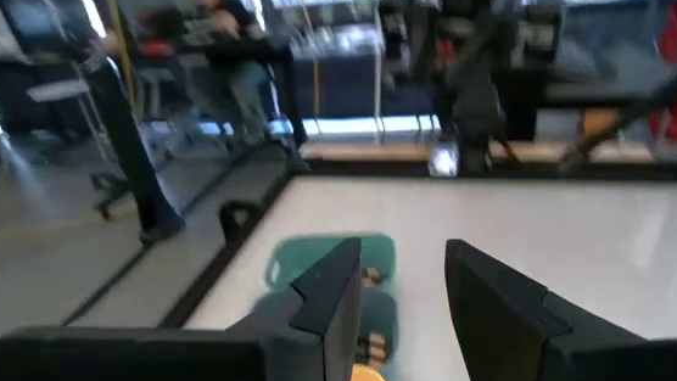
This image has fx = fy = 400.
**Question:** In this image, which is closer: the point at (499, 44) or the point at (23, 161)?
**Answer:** The point at (499, 44).

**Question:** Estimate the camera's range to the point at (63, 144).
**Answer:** About 3856 mm.

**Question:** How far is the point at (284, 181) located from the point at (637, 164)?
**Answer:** About 656 mm.

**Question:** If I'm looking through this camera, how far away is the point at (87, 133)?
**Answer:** About 3750 mm.

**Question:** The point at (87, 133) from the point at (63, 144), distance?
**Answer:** About 316 mm.

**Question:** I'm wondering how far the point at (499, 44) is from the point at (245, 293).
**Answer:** About 428 mm.

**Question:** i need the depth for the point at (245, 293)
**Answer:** About 538 mm.

